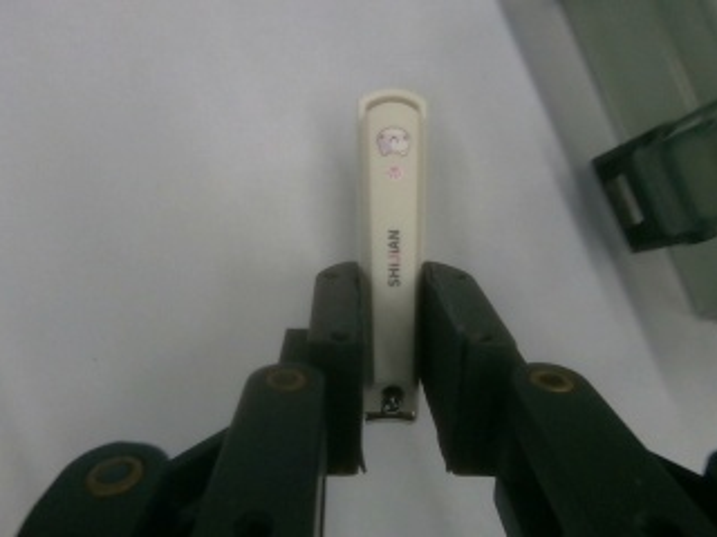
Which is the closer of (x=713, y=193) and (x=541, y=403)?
(x=541, y=403)

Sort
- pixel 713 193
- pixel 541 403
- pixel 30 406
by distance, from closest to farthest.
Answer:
pixel 541 403 → pixel 713 193 → pixel 30 406

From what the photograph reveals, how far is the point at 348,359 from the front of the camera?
2.81 inches

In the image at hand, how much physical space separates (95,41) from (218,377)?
9.3 cm

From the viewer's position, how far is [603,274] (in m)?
0.131

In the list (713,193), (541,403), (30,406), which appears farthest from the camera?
(30,406)

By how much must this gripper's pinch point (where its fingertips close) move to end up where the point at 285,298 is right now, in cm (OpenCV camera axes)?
(-2.4, 0.1, 1.3)

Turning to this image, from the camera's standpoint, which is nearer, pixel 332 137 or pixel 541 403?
pixel 541 403

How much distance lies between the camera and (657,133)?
10.6 centimetres

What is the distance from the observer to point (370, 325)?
3.53 inches

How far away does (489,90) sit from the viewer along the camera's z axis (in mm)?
131

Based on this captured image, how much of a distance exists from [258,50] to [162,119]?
0.031 m

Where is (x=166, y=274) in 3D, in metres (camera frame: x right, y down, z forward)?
(-0.049, 0.001, 0.124)

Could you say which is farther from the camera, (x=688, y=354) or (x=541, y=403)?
(x=688, y=354)

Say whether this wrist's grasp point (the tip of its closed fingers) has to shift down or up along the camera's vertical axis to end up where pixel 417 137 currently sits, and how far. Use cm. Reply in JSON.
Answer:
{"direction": "up", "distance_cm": 3.0}

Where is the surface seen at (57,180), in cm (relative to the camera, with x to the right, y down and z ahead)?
(-7.8, -2.3, 12.3)

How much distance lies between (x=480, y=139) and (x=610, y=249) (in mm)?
45

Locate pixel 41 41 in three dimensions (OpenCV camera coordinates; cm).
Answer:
(-8.3, -5.9, 12.4)

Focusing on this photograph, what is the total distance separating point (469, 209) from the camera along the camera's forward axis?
13.0 centimetres

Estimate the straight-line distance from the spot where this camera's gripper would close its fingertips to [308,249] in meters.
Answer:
0.026

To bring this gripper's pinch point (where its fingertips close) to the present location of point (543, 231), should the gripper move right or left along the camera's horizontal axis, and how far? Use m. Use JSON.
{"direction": "right", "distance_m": 0.044}

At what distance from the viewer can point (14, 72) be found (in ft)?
0.404

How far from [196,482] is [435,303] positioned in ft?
0.152

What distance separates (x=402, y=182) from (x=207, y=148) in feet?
0.207

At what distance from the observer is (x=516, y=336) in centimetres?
12.9

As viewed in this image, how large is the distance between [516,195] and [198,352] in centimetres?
9.3

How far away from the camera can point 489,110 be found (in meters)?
0.130
